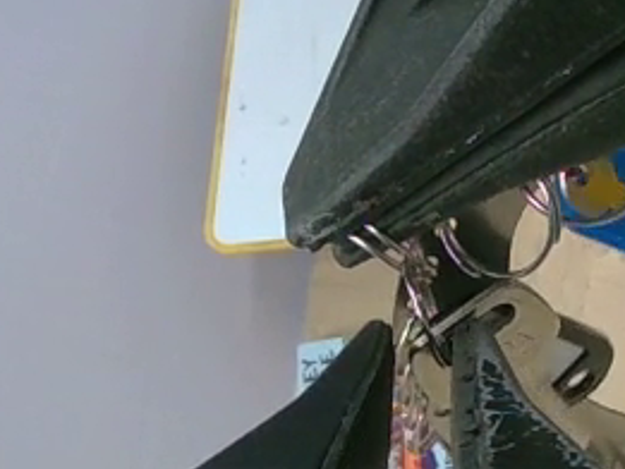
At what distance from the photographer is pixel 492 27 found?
10.9 cm

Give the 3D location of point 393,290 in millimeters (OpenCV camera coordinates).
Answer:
(66, 45, 748)

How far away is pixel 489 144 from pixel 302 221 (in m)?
0.03

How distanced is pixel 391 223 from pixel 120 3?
0.70 meters

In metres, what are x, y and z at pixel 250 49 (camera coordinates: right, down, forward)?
(-0.050, -0.155, 0.793)

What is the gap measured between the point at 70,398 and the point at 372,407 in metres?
0.62

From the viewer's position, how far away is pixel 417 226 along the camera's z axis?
0.14 meters

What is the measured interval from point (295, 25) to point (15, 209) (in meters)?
0.27

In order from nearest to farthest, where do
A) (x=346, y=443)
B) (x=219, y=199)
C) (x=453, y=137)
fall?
(x=346, y=443)
(x=453, y=137)
(x=219, y=199)

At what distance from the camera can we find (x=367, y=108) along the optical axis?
0.13m

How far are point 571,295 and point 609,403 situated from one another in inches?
3.21

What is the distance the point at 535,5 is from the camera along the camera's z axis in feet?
0.34

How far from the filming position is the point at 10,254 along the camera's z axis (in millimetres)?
694

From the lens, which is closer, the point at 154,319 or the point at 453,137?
the point at 453,137

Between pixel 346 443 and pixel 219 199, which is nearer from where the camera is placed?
pixel 346 443

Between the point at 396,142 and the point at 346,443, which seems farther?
the point at 396,142

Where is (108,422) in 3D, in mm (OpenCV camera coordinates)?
(-143, 135, 713)

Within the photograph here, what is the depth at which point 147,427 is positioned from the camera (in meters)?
0.73

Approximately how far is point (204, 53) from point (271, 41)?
75mm

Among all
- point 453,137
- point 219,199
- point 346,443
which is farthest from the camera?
point 219,199

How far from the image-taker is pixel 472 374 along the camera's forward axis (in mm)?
117

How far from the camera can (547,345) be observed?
159 millimetres

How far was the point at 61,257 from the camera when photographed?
71.6 centimetres
